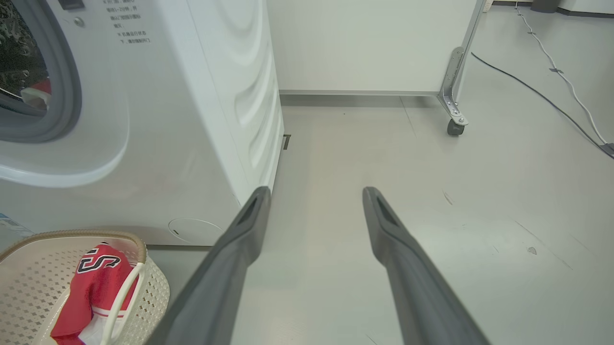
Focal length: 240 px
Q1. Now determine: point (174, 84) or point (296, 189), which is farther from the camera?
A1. Point (296, 189)

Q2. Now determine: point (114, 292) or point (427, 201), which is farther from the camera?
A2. Point (427, 201)

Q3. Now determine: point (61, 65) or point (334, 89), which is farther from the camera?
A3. Point (334, 89)

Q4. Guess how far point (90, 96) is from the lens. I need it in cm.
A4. 27.8 cm

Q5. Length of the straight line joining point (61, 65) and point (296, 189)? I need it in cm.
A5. 49.8 cm

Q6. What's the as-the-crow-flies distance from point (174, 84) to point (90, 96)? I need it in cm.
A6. 12.8 cm

